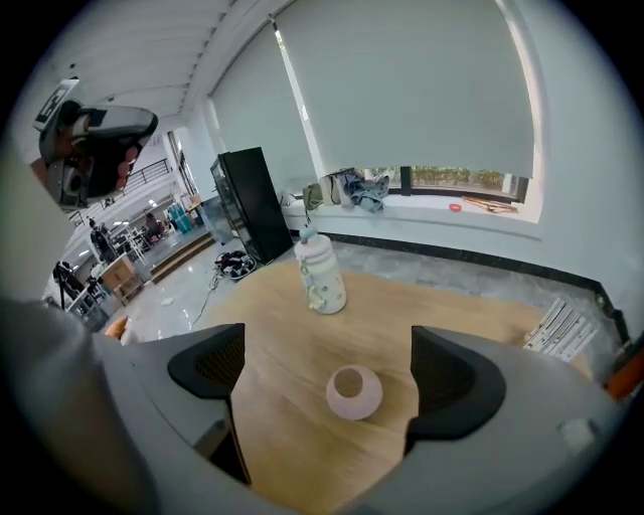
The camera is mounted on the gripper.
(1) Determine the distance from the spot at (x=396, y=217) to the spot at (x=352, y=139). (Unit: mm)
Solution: 738 mm
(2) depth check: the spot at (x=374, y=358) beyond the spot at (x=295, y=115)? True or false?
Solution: false
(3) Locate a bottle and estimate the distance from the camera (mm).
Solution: (x=320, y=275), 258 mm
